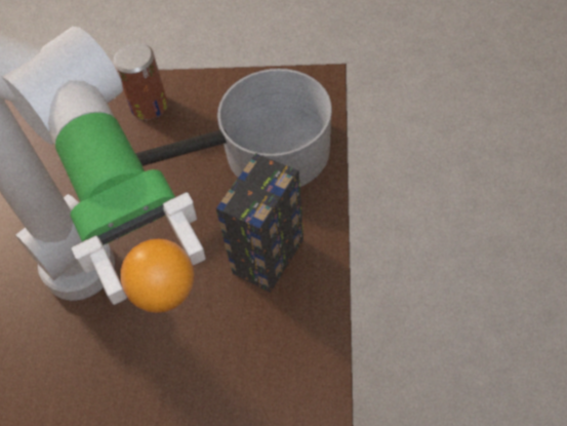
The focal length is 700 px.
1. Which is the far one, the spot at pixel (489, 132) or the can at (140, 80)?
spot at pixel (489, 132)
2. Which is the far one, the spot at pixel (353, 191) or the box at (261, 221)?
spot at pixel (353, 191)
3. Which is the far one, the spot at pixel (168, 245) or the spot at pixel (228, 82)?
spot at pixel (228, 82)
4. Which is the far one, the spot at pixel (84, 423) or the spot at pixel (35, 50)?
spot at pixel (84, 423)
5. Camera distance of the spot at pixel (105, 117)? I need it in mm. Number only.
648
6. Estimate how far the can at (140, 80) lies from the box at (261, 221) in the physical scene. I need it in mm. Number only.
387
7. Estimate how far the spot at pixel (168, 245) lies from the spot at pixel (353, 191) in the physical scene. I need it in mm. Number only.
1615
